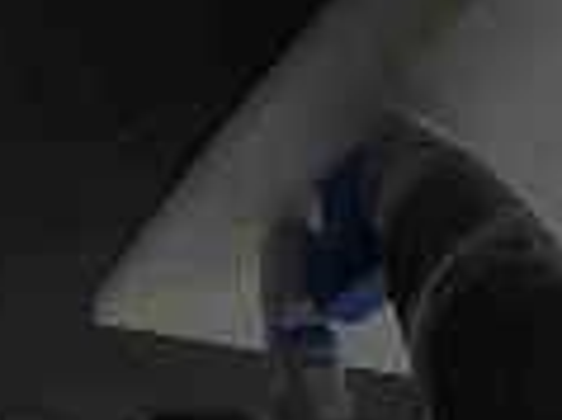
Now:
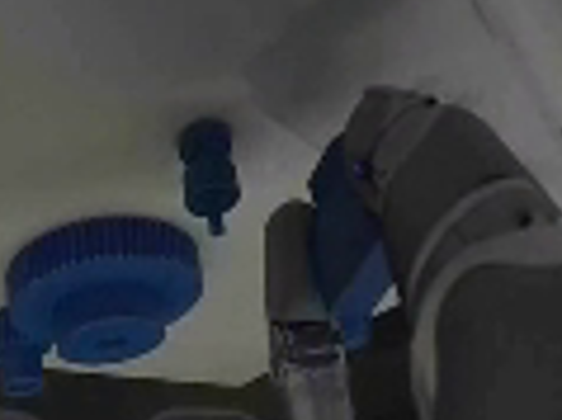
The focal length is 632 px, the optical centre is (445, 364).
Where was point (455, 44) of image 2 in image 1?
out of view
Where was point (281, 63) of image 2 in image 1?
out of view
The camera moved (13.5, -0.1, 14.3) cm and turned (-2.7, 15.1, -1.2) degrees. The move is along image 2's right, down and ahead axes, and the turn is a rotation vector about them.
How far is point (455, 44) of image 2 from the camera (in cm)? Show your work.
Same point in image 1: out of view, so can't triangulate
Estimated depth ≈ 13.5 cm
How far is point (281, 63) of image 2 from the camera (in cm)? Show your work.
Same point in image 1: out of view, so can't triangulate
Estimated depth ≈ 12.8 cm
